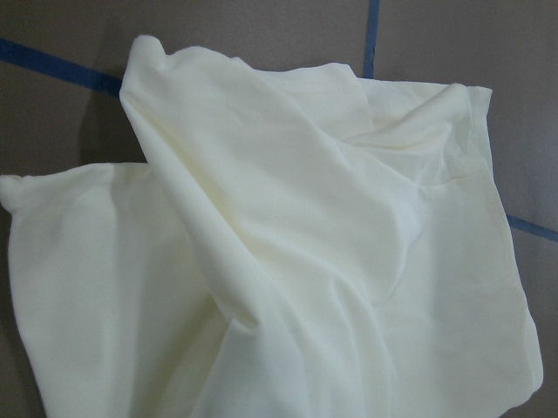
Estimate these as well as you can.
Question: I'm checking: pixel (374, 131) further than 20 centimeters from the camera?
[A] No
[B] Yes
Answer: [B]

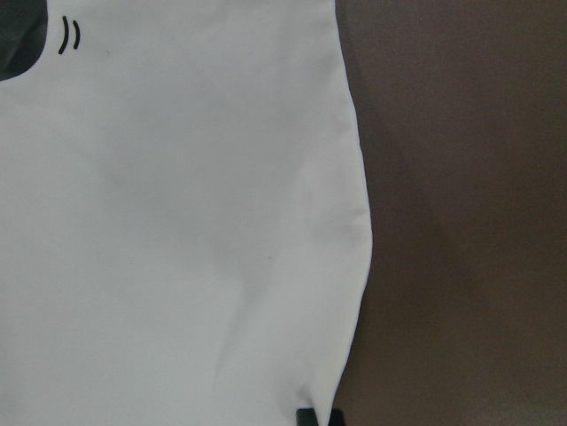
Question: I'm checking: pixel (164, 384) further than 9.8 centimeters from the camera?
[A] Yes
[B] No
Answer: [A]

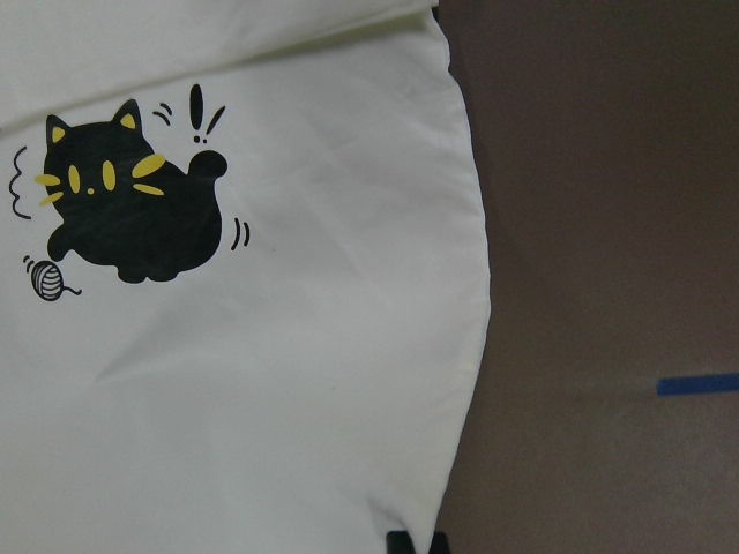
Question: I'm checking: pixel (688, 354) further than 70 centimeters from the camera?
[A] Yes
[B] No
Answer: [B]

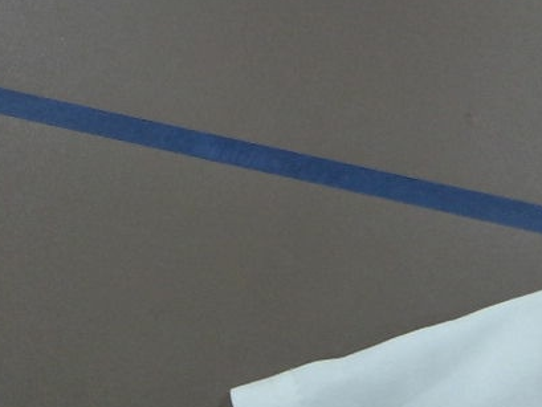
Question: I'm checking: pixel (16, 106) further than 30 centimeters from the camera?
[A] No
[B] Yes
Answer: [A]

